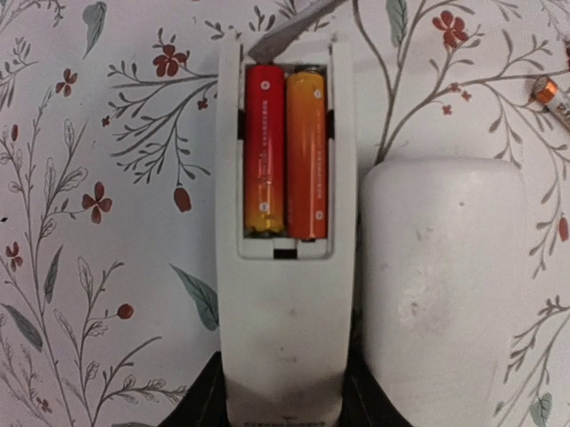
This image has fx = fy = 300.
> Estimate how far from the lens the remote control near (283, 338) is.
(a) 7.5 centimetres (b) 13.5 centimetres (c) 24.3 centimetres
a
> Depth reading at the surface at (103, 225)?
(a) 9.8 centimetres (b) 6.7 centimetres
a
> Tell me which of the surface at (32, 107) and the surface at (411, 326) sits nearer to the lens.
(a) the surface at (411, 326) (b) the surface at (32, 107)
a
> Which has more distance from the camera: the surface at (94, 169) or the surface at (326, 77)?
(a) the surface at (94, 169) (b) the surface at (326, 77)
a
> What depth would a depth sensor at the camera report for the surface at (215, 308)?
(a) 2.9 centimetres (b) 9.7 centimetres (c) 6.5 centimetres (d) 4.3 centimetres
b
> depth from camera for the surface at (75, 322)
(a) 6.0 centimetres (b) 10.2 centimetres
b
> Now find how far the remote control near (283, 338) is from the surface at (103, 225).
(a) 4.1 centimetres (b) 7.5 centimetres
b
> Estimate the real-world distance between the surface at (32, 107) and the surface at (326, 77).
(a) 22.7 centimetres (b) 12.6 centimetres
b
